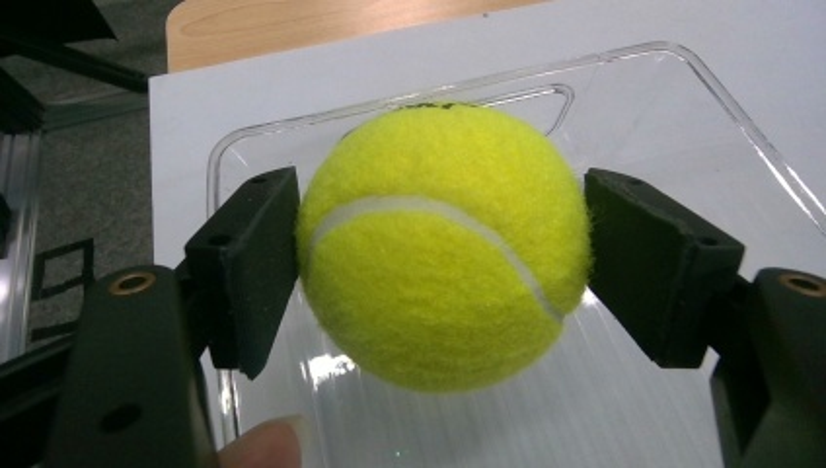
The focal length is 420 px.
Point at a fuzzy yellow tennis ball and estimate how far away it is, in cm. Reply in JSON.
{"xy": [443, 242], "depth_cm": 6.5}
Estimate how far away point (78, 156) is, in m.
1.042
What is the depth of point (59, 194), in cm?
99.4
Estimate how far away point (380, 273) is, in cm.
6.8
